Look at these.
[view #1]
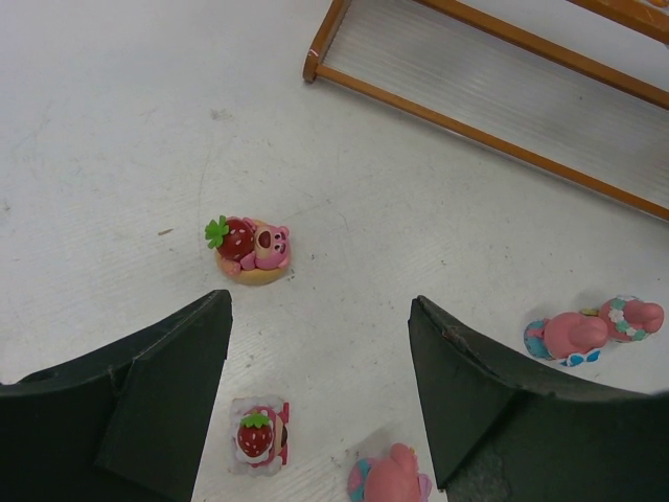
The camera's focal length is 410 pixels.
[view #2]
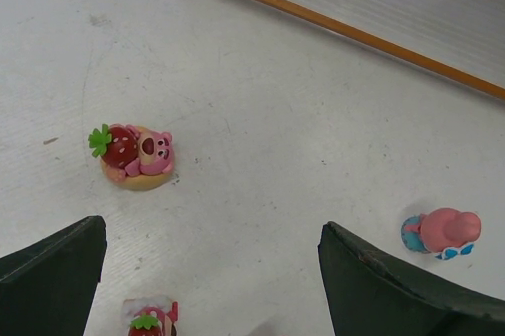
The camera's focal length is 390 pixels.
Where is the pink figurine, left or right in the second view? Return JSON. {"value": "right"}
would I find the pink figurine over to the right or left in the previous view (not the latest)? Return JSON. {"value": "right"}
